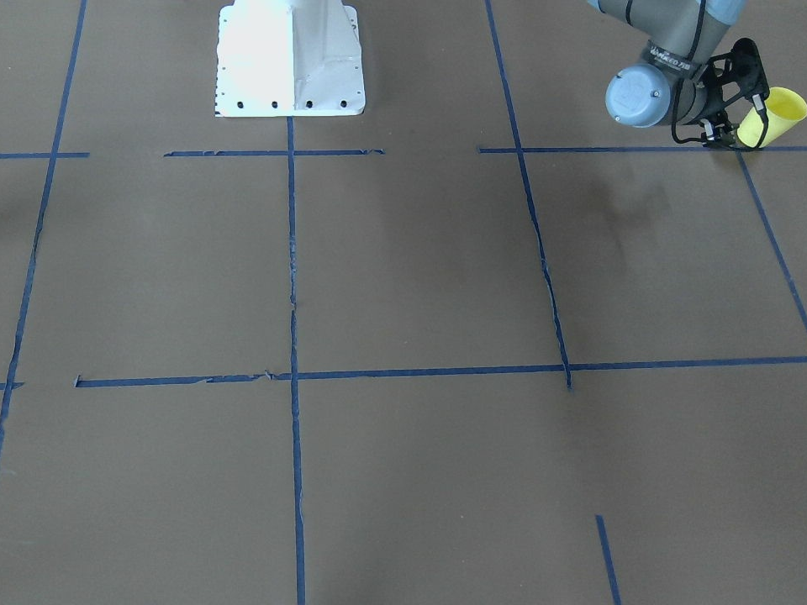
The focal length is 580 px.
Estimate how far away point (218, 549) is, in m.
0.738
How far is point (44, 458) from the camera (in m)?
0.776
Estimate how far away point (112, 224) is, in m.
0.924
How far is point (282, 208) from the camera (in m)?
0.952
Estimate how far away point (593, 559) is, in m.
0.749
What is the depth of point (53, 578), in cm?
71.7
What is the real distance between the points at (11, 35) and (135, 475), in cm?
86.0
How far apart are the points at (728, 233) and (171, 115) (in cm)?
97.0
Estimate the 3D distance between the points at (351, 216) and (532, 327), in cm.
33.5
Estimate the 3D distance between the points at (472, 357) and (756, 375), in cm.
42.9
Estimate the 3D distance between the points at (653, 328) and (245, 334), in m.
0.620
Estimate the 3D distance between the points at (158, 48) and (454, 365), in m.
0.794
